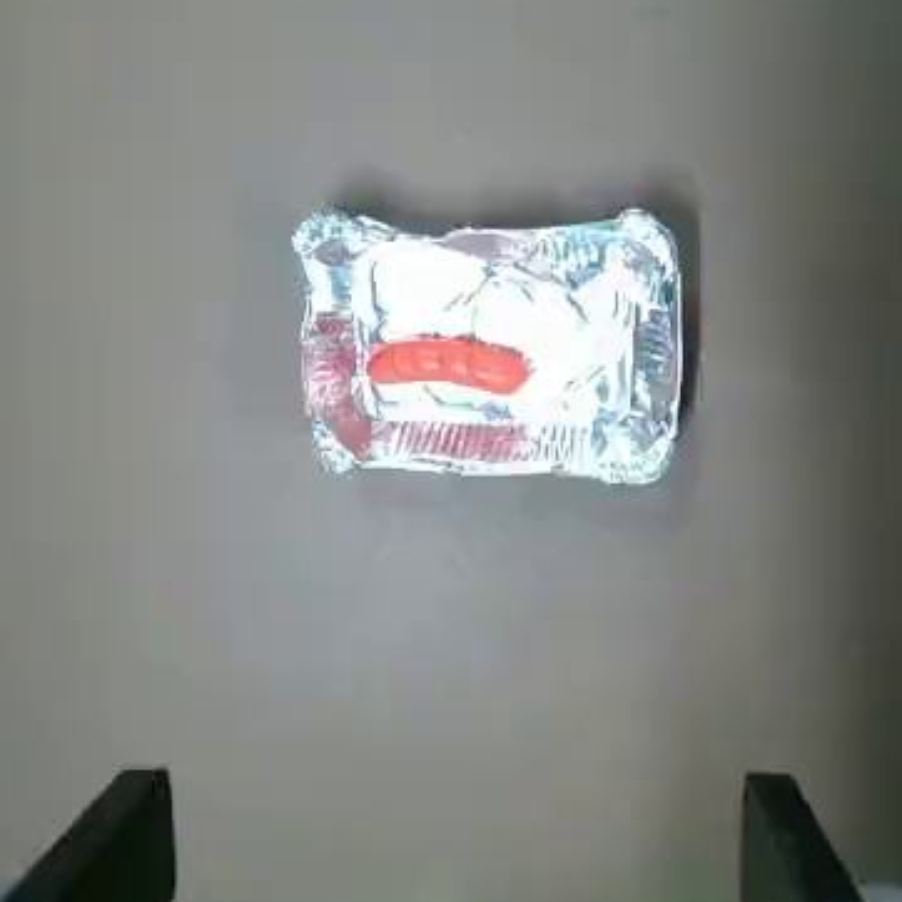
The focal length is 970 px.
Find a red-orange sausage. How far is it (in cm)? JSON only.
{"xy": [437, 360], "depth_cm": 60.1}
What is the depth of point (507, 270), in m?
0.580
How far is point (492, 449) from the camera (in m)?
0.597
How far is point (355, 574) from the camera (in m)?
0.657
